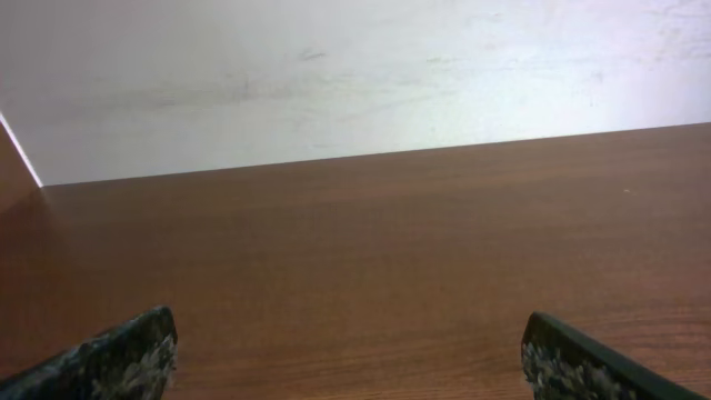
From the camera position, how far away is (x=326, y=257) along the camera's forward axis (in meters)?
0.397

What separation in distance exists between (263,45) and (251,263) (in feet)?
1.110

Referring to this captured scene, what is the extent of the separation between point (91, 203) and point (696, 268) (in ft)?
2.530

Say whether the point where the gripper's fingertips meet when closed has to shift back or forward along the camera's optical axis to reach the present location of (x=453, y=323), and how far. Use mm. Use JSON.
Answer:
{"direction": "forward", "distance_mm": 208}

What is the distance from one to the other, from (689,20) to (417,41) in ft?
1.347

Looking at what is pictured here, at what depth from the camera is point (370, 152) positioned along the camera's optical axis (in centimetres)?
63.1

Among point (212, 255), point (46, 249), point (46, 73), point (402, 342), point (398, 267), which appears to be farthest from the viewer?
point (46, 73)

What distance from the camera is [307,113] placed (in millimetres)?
595

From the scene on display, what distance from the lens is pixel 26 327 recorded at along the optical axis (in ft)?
1.129

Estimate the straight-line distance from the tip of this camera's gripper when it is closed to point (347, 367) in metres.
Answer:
0.205

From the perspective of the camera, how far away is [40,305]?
0.369 metres

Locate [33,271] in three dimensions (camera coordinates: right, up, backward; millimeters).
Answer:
(-380, -83, -421)

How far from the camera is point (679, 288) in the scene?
0.314 m

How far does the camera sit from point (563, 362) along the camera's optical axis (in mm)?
80

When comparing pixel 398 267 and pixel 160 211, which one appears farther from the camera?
pixel 160 211

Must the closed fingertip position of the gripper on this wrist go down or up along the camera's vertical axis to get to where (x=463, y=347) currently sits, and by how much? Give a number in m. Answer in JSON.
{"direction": "down", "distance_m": 0.081}

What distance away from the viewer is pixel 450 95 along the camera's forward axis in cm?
58.6

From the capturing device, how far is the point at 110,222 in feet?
1.656

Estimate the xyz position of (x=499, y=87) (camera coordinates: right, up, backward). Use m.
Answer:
(0.232, 0.185, -0.582)

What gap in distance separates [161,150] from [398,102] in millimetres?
412

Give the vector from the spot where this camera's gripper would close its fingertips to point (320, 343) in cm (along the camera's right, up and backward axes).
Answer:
(-2.9, -8.4, -20.2)

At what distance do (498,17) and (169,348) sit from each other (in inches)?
23.53

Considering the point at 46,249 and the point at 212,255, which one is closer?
the point at 212,255

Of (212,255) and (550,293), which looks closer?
(550,293)

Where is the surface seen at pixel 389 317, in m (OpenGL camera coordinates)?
(0.029, -0.102, -0.316)

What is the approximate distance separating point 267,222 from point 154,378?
392 mm

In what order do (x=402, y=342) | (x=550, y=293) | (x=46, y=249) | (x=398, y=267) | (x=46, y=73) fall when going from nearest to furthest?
1. (x=402, y=342)
2. (x=550, y=293)
3. (x=398, y=267)
4. (x=46, y=249)
5. (x=46, y=73)
